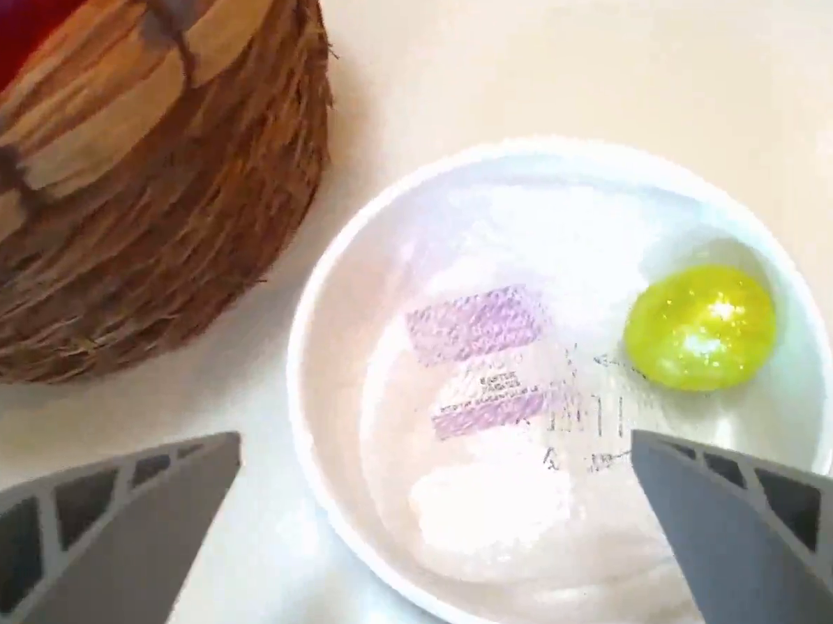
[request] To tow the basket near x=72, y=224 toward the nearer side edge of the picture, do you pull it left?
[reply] yes
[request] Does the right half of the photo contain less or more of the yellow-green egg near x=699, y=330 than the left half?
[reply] more
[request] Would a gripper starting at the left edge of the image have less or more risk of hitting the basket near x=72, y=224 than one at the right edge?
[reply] more
